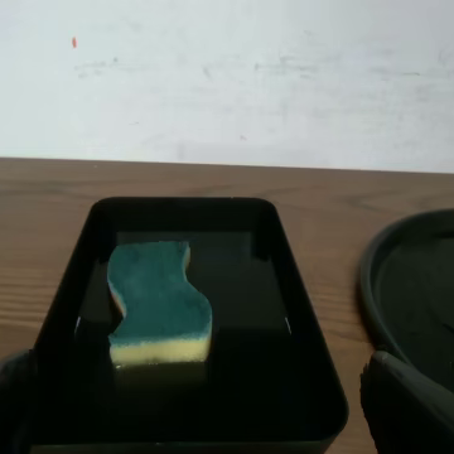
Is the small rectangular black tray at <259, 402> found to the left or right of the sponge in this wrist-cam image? Right.
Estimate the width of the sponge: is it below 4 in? Yes.
